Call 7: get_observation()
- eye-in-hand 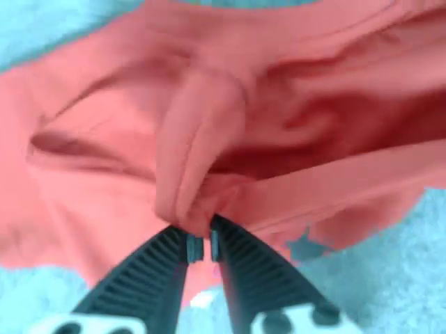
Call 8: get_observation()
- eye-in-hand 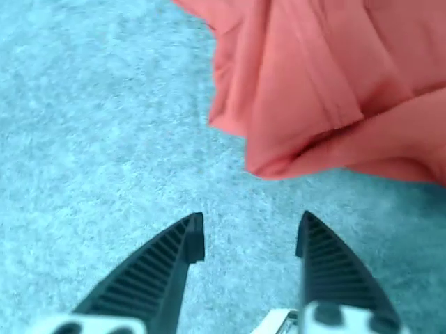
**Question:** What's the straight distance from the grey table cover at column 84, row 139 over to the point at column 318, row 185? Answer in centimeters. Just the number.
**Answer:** 18.4

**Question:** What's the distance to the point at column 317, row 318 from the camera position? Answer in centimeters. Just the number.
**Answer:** 7.4

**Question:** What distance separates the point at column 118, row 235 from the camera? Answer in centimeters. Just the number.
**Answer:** 25.2

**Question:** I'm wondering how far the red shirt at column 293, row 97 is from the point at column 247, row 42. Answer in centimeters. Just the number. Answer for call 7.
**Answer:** 3.5

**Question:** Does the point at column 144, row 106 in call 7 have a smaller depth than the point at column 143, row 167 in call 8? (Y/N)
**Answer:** Y

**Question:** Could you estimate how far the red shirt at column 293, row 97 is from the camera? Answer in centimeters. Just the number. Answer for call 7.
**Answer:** 16.0

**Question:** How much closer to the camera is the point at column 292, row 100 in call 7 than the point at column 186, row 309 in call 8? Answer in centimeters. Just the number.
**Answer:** 8.3

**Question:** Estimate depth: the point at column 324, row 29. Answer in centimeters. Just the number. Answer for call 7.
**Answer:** 14.9

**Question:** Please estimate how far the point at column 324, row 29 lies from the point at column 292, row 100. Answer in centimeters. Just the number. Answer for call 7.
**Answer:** 3.5

